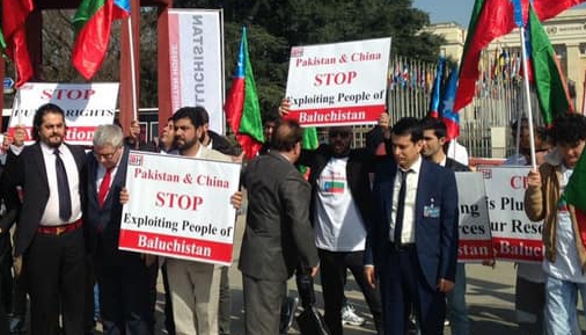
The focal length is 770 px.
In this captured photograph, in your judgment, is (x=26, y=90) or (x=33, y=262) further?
(x=26, y=90)

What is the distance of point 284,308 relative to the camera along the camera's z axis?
26.5 feet

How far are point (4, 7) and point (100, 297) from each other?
3.88 m

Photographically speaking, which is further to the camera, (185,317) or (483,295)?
(483,295)

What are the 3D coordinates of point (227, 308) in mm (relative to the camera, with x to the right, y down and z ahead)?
(-593, 1280, 7062)

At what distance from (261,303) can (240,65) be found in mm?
4712

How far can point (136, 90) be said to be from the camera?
7.92 metres

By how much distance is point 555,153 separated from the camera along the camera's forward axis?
5313 mm

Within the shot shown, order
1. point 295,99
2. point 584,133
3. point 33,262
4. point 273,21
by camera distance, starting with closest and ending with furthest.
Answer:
1. point 584,133
2. point 33,262
3. point 295,99
4. point 273,21

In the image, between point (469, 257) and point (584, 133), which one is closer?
point (584, 133)

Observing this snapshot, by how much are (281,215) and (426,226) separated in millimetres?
1025

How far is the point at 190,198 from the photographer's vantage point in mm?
5650

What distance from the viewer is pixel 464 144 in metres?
18.3

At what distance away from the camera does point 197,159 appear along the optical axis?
560cm

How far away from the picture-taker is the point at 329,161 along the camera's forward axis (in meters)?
6.65

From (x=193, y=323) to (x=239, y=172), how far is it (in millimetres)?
1249

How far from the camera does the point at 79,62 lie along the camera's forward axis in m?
8.08

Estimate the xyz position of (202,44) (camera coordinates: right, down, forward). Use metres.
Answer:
(-1.07, -1.45, 9.08)

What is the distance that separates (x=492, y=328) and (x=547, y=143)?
2.35 m

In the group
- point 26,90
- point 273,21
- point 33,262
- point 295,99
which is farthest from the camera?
point 273,21

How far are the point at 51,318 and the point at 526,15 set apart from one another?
4885 millimetres

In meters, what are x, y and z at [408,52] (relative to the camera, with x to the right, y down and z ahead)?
(7.05, -7.01, 47.00)

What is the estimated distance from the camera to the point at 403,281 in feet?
18.1
